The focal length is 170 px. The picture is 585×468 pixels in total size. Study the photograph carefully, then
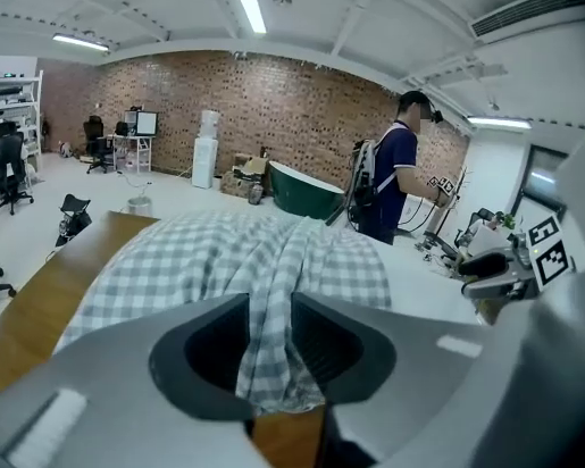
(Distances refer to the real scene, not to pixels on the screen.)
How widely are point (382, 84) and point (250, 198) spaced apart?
3.19 metres

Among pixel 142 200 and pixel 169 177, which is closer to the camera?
pixel 142 200

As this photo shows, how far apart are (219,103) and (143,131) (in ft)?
4.97

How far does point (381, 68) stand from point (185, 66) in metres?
3.60

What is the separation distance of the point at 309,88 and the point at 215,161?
2106mm

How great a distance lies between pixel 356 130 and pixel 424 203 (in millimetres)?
1990

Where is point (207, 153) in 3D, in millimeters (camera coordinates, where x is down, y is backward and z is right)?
(-1279, -2368, -1361)

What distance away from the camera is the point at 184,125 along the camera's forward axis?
2410 millimetres

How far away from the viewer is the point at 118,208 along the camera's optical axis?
4.830 feet

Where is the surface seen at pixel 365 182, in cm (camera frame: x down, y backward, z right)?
(-29.5, -96.1, 43.4)

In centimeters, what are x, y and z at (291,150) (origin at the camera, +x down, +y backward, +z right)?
(-147.3, -282.8, 0.3)

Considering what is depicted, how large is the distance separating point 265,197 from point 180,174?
1790 millimetres

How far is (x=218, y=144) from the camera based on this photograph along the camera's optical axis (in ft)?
8.73

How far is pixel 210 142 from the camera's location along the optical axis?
90.84 inches

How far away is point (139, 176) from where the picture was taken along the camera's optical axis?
2311 mm

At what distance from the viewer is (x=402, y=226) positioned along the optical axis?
327.2 centimetres

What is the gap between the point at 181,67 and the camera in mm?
1861

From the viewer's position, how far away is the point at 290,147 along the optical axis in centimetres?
279.8

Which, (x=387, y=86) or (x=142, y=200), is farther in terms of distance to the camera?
(x=387, y=86)

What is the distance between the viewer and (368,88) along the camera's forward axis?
7.794 ft
